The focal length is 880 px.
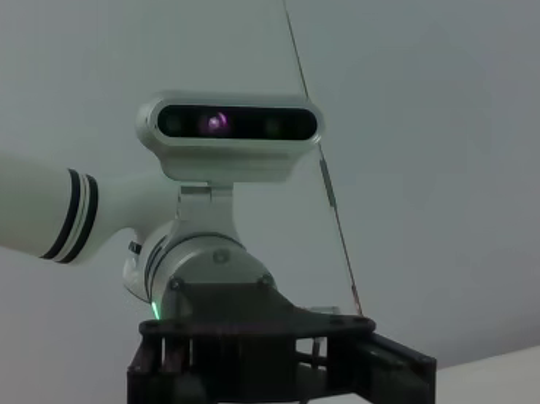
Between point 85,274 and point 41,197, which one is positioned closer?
point 41,197

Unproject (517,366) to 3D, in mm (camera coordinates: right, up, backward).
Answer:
(207, -138, -769)

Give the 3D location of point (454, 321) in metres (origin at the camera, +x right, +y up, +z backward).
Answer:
(0.167, -0.108, -0.822)

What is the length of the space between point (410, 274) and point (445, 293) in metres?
0.04

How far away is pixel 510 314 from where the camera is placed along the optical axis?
82.3 cm

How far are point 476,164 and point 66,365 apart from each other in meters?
0.41

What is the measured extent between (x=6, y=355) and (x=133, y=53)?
302 millimetres

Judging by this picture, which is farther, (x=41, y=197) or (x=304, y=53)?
(x=304, y=53)

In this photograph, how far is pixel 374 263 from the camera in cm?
81.0

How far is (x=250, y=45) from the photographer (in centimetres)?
76.6

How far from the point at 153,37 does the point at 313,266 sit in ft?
0.82

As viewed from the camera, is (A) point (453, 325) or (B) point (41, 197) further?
(A) point (453, 325)

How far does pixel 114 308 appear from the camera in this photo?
0.81 m

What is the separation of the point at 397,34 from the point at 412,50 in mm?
19

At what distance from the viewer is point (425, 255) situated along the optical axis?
81.0 cm

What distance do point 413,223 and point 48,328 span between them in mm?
345

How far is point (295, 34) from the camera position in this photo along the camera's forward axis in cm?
76.7

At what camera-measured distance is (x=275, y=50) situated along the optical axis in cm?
76.8

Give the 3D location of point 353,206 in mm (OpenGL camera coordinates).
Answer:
(75, -4, -800)

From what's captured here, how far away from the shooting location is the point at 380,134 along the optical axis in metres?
0.79

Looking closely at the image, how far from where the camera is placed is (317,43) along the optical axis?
76.9 cm
